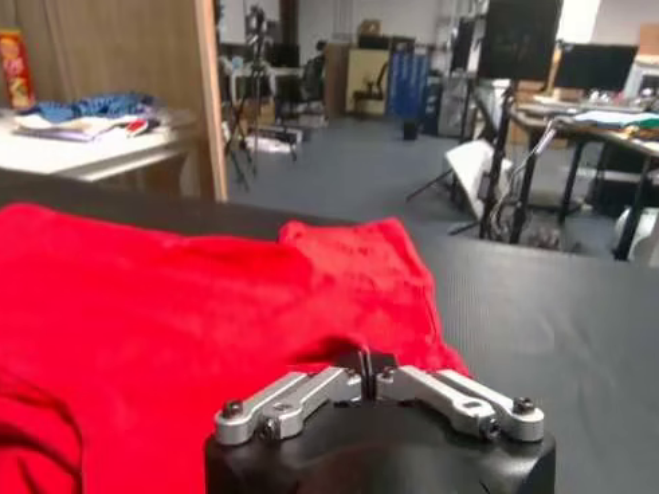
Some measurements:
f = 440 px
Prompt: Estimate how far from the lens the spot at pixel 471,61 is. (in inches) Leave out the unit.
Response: 103.2

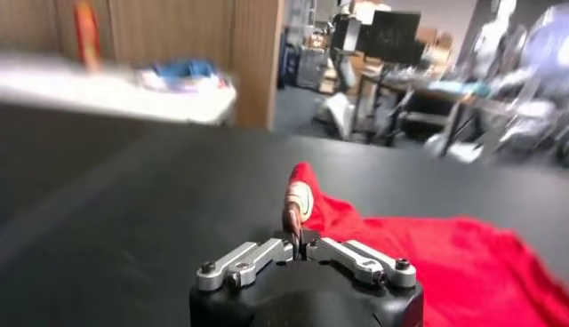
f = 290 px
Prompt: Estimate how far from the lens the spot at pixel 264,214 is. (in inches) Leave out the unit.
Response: 13.0

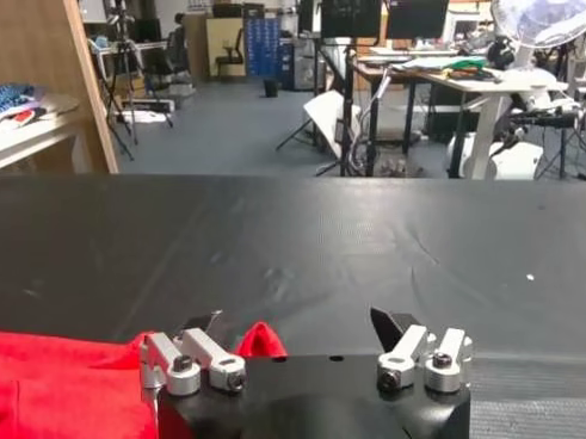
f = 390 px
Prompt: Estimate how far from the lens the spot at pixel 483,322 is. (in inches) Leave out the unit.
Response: 12.4

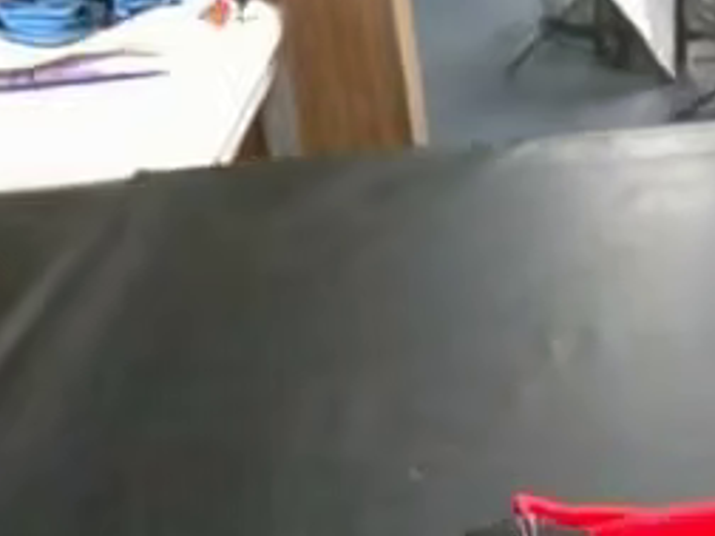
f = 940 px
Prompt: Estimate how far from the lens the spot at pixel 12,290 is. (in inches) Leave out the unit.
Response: 18.8

